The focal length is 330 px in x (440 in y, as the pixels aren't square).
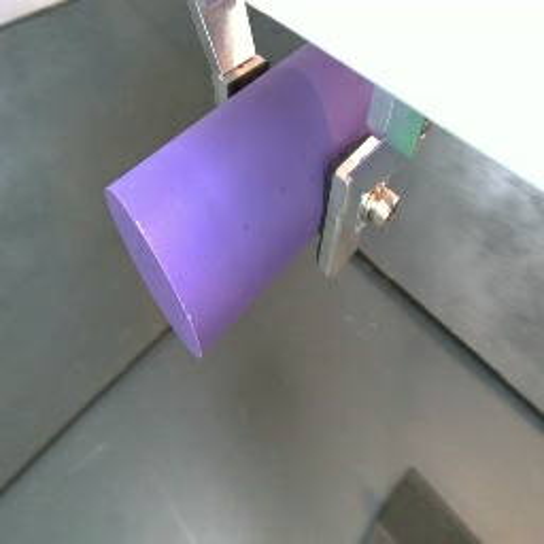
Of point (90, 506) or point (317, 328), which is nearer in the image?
point (90, 506)

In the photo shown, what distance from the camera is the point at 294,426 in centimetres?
27.6

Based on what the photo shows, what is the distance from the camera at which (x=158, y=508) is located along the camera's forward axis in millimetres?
246

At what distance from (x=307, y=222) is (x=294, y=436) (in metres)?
0.185

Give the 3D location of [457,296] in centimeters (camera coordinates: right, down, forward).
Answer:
(17.8, 1.5, 30.6)

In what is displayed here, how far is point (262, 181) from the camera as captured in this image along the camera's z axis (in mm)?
113

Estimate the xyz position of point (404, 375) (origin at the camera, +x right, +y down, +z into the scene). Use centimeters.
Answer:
(12.6, 6.8, 29.9)

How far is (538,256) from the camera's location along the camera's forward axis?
279 mm

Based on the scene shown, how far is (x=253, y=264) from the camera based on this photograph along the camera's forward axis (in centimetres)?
11.6

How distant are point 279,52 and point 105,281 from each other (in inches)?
9.79

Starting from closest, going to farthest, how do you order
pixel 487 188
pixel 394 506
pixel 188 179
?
pixel 188 179
pixel 394 506
pixel 487 188

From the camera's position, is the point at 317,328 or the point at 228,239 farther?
the point at 317,328

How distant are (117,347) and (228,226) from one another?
0.216 m

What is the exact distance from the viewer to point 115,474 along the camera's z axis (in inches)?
10.06

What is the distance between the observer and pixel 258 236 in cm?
11.4

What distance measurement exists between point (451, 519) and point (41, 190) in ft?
1.104

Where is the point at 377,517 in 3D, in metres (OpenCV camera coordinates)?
(0.084, 0.137, 0.247)

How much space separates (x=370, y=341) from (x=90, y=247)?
0.253 meters

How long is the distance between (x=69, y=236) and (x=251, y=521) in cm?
21.5

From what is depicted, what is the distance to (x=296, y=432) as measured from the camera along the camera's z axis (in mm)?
274

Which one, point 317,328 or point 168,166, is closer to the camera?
point 168,166

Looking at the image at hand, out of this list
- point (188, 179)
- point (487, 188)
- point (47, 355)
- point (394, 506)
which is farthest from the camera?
point (487, 188)

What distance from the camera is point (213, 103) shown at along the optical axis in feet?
1.040
